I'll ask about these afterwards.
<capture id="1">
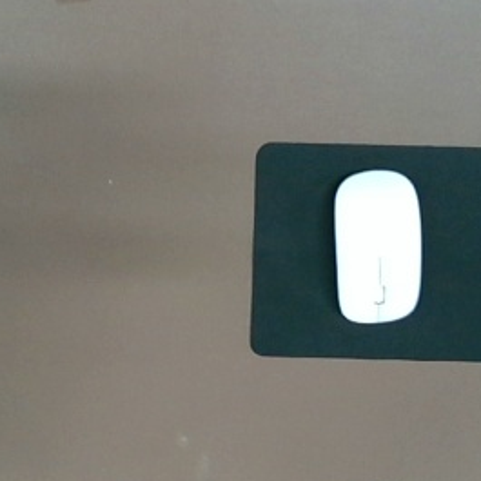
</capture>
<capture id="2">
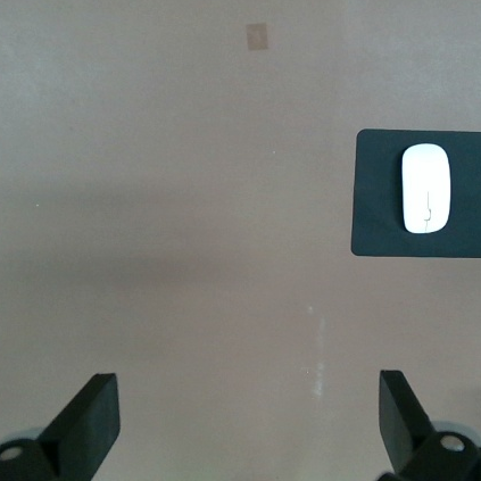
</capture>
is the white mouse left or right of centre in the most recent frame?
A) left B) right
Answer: B) right
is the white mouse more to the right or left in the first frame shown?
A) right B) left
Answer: A) right
